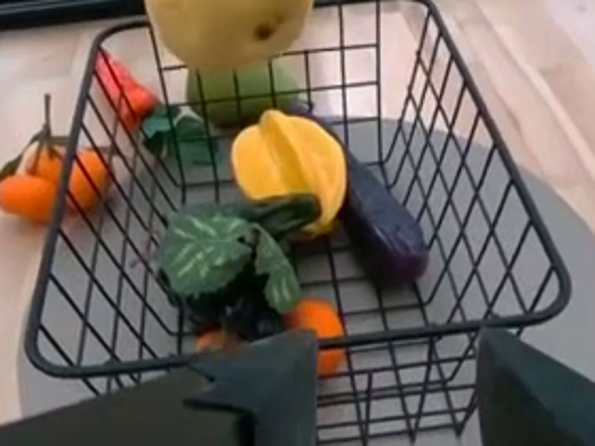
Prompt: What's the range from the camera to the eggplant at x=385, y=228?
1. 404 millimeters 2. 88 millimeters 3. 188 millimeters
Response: 1.

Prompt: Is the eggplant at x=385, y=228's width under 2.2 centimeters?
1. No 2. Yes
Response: 1.

